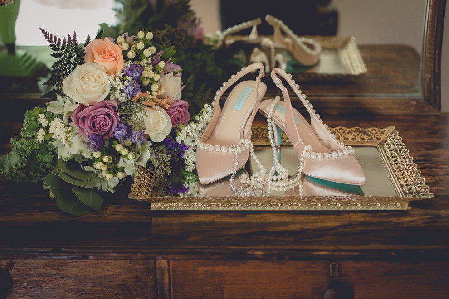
Ignore everything else; how wide is the blush pink pointed toe shoe at (230,127) (centimetres)? Answer: about 6.4 cm
is the pair of blush pink high heels at (280,115) thinner than 9.7 cm across
(Y/N) Answer: N
From the image, estimate how long the blue label inside shoe at (283,112) really is. (in centimetres) Answer: about 4.7 cm
